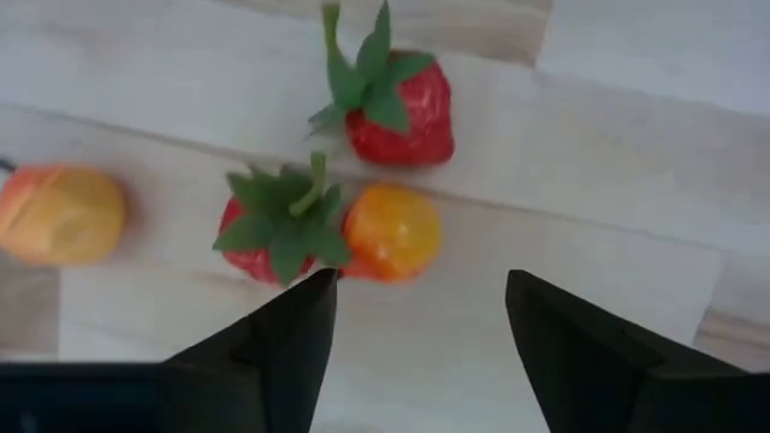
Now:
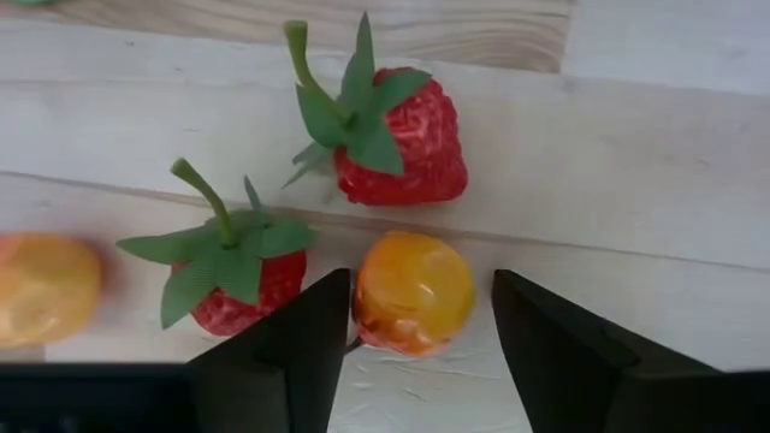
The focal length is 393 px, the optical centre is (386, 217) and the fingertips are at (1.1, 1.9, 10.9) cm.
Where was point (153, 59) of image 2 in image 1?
[190, 21]
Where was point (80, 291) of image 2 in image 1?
[111, 220]
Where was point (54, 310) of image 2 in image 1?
[88, 234]
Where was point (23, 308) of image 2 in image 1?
[62, 227]
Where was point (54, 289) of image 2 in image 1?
[91, 214]
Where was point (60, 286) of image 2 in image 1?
[97, 213]
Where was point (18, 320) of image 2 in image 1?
[56, 237]
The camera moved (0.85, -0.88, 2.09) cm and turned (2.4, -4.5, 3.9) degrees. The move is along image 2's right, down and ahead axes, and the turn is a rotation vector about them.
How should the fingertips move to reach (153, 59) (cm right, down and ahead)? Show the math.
Same point in image 1: (190, 21)
Lens distortion: small
Corrected for the turn = (190, 21) rotated by (-2.4, 4.5, -3.9) degrees = (219, 60)
Disparity in x = 219 - 153 = 66 px
Pixels from centre = 219 - 386 = -167 px
Depth = (focal length * move right - pixels from centre * move ahead) / disparity = (393 * 0.85 - (-167) * 2.09) / 66 = (334.05 - (-349.03)) / 66 = 683.08 / 66 = 10.3 cm
Right of the camera = (x - centre x) * depth / focal length = (153 - 386) * 10.3 / 393 = -6.1 cm
Down from the camera = (y - centre y) * depth / focal length = (59 - 217) * 10.3 / 393 = -4.1 cm
Offset = (right, down, depth) - fingertips = (-6.1, -4.1, 10.3) - (1.1, 1.9, 10.9) = (-7.2, -6.0, -0.6) cm
Between the fingers? no
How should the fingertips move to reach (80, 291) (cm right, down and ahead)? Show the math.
Same point in image 1: (111, 220)
Lens distortion: small
Corrected for the turn = (111, 220) rotated by (-2.4, 4.5, -3.9) degrees = (155, 253)
Disparity in x = 155 - 80 = 75 px
Pixels from centre = 155 - 386 = -231 px
Depth = (focal length * move right - pixels from centre * move ahead) / disparity = (393 * 0.85 - (-231) * 2.09) / 75 = (334.05 - (-482.79)) / 75 = 816.84 / 75 = 10.9 cm
Right of the camera = (x - centre x) * depth / focal length = (80 - 386) * 10.9 / 393 = -8.5 cm
Down from the camera = (y - centre y) * depth / focal length = (291 - 217) * 10.9 / 393 = 2.1 cm
Offset = (right, down, depth) - fingertips = (-8.5, 2.1, 10.9) - (1.1, 1.9, 10.9) = (-9.6, 0.2, 0.0) cm
Between the fingers? no
